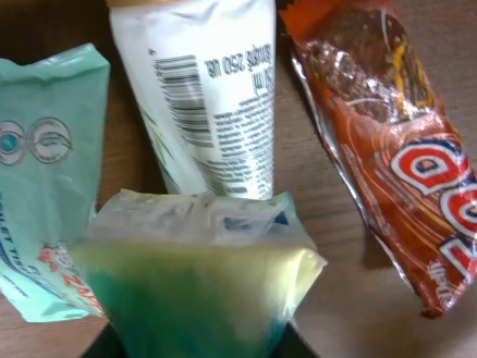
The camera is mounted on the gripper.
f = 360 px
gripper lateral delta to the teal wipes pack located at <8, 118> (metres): left by 0.062
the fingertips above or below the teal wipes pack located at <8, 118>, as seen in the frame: below
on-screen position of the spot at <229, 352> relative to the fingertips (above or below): below
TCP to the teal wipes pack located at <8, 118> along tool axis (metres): 0.040
